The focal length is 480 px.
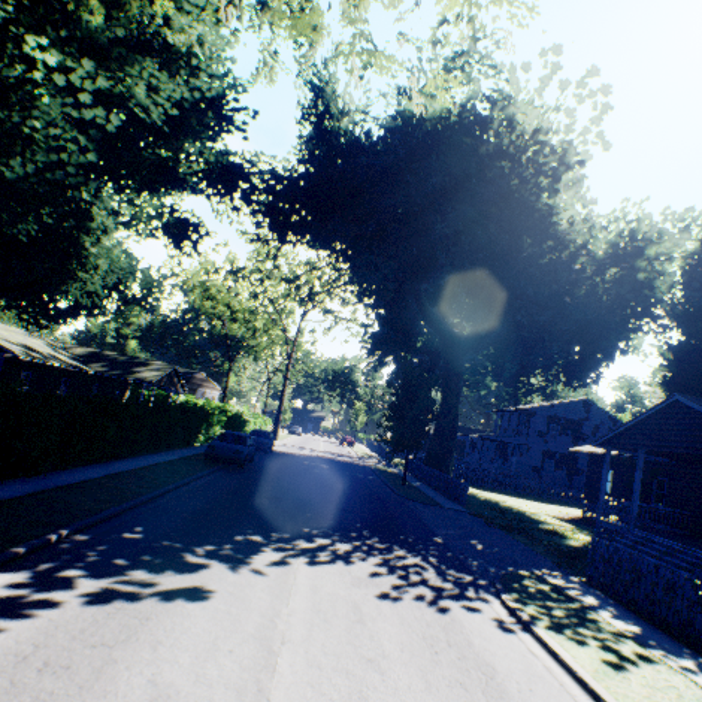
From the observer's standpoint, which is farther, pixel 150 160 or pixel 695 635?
pixel 150 160

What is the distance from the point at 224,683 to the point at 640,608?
31.9 ft

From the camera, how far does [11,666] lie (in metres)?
5.07

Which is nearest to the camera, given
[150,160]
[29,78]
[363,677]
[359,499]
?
[363,677]

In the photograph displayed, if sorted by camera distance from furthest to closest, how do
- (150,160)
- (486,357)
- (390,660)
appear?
(486,357) > (150,160) > (390,660)

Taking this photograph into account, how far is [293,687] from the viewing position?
5.32m

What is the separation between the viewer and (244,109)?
2954cm

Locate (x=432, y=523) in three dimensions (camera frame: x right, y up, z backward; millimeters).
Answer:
(3161, -6633, -17600)

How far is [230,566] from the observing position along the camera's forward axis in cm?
920

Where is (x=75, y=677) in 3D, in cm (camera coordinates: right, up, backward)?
(-281, -338, -502)

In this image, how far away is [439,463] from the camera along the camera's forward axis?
120 ft

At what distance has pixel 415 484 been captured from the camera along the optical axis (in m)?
31.5

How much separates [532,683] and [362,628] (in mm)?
2605

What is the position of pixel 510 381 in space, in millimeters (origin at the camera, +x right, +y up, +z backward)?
(11995, -2373, -34576)

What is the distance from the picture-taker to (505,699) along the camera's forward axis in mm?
5663

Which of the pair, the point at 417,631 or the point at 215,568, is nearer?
the point at 417,631

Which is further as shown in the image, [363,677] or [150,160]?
[150,160]

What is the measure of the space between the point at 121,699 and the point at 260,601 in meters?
3.16

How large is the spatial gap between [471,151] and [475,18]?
20552mm

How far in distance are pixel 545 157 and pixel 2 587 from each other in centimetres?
3064

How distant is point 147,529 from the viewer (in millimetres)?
10898

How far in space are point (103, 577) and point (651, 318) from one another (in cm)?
2944

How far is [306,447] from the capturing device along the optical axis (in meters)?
53.1
